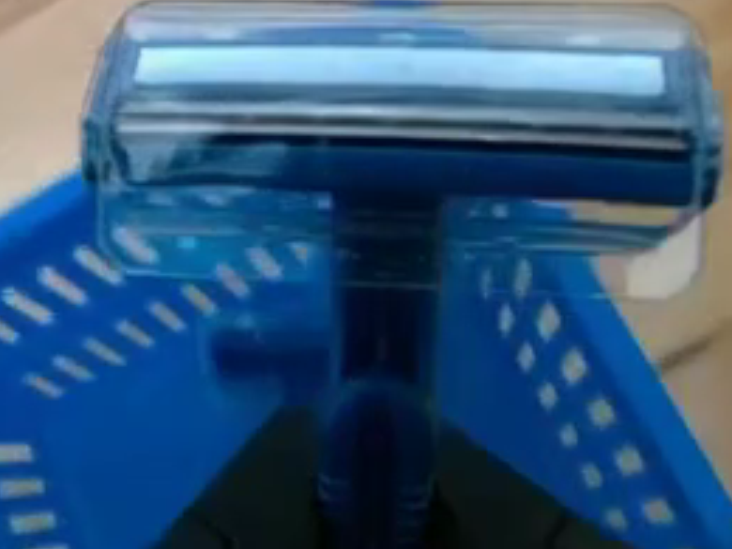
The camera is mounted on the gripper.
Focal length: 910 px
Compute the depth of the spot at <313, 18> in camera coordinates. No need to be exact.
6 centimeters.
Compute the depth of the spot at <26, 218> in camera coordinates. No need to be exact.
13 centimeters.
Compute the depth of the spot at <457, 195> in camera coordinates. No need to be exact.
6 centimeters.
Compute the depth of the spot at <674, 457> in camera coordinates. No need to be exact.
11 centimeters.
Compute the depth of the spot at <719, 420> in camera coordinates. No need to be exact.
16 centimeters.
